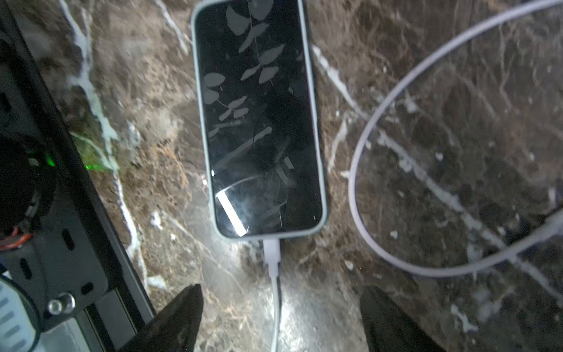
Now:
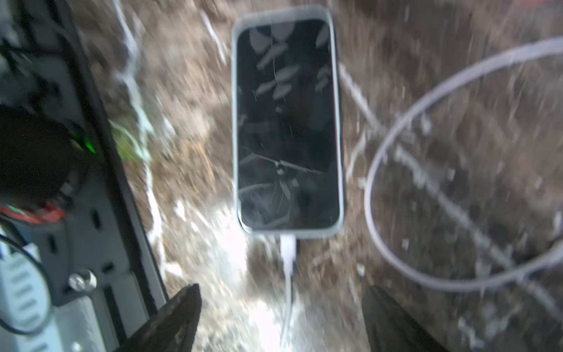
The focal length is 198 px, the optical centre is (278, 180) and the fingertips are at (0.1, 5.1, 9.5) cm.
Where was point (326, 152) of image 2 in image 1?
[303, 145]
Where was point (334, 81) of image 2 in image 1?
[307, 66]
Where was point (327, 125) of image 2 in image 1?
[303, 115]
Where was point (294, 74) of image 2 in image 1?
[262, 60]
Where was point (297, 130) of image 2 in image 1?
[270, 123]
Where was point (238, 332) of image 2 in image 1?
[229, 339]
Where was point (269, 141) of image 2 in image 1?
[241, 137]
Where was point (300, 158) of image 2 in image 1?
[276, 154]
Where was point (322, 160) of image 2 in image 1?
[300, 153]
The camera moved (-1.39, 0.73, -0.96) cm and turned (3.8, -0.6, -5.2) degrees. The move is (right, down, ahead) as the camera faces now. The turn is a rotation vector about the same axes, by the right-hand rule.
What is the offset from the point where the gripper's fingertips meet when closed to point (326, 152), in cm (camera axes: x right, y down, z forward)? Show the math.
Match in image 1: (303, 145)
Lens distortion: small
Corrected for the turn = (303, 145) rotated by (-3.8, 0.6, 5.2) degrees = (307, 161)
Disparity in x = 307 - 326 = -19 px
Pixels from centre = 307 - 278 = 29 px
Depth = (focal length * move right - pixels from centre * move ahead) / disparity = (198 * (-1.39) - 29 * (-0.96)) / (-19) = (-275.22 - (-27.84)) / (-19) = -247.38 / (-19) = 13.0 cm
Right of the camera = (x - centre x) * depth / focal length = (326 - 278) * 13.0 / 198 = 3.2 cm
Down from the camera = (y - centre y) * depth / focal length = (152 - 180) * 13.0 / 198 = -1.8 cm
Offset = (right, down, depth) - fingertips = (3.2, -1.8, 13.0) - (0.1, 5.1, 9.5) = (3.1, -6.9, 3.5) cm
Is that point where the fingertips would close? no
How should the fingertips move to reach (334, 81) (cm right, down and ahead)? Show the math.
Match in image 1: (307, 66)
Lens distortion: small
Corrected for the turn = (307, 66) rotated by (-3.8, 0.6, 5.2) degrees = (317, 86)
Disparity in x = 317 - 334 = -17 px
Pixels from centre = 317 - 278 = 39 px
Depth = (focal length * move right - pixels from centre * move ahead) / disparity = (198 * (-1.39) - 39 * (-0.96)) / (-17) = (-275.22 - (-37.44)) / (-17) = -237.78 / (-17) = 14.0 cm
Right of the camera: about 4.0 cm
Down from the camera: about -6.5 cm
Offset = (right, down, depth) - fingertips = (4.0, -6.5, 14.0) - (0.1, 5.1, 9.5) = (3.9, -11.6, 4.5) cm
Is that point where the fingertips would close? no
